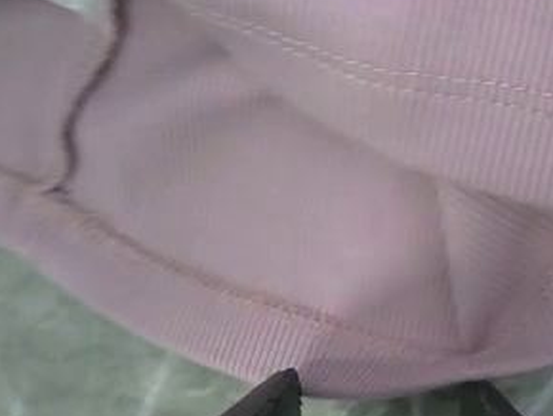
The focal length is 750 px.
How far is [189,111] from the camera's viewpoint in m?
0.161

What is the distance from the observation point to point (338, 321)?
0.506 ft

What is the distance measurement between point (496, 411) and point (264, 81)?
7.1 cm

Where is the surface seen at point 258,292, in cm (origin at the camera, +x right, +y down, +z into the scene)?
(-0.4, 1.8, 16.3)

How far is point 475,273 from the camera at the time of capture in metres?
0.133

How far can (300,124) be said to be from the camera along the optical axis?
5.92 inches

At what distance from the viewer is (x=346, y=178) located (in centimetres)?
14.8

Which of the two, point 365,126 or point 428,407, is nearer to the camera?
point 365,126

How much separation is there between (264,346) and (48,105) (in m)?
0.070

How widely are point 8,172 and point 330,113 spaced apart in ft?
0.291

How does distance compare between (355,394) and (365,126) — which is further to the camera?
(355,394)

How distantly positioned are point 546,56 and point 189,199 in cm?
8.3

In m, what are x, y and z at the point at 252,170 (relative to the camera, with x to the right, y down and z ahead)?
(-0.004, -0.007, 0.158)

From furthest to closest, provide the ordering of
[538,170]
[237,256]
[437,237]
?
1. [237,256]
2. [437,237]
3. [538,170]

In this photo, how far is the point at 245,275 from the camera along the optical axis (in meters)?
0.164

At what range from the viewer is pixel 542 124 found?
114mm

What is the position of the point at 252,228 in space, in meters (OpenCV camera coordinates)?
(-0.005, 0.004, 0.161)

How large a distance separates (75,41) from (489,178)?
0.307 ft

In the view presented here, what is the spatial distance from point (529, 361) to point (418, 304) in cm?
2.4

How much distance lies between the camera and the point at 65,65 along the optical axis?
17.1cm

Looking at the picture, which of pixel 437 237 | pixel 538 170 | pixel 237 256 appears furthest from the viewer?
pixel 237 256

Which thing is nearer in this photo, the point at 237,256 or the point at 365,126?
the point at 365,126

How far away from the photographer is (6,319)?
0.199 m
